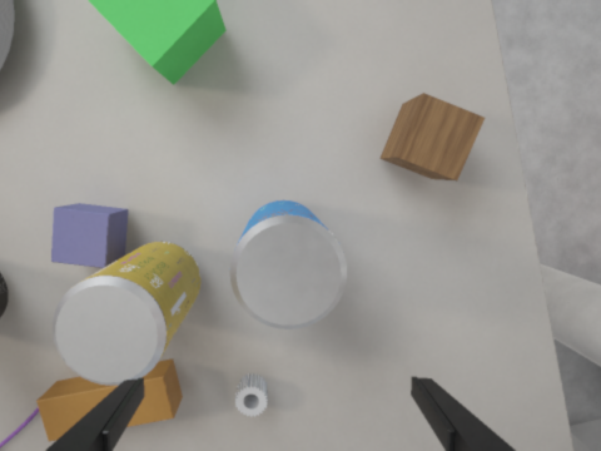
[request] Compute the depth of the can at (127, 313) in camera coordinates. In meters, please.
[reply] 0.22
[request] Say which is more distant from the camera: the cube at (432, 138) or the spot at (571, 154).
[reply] spot at (571, 154)
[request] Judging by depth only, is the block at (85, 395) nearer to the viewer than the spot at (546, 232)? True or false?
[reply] true
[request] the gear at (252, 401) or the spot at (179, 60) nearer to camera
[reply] spot at (179, 60)
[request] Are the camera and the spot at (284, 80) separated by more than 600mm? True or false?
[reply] false
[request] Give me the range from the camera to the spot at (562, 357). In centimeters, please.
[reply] 135
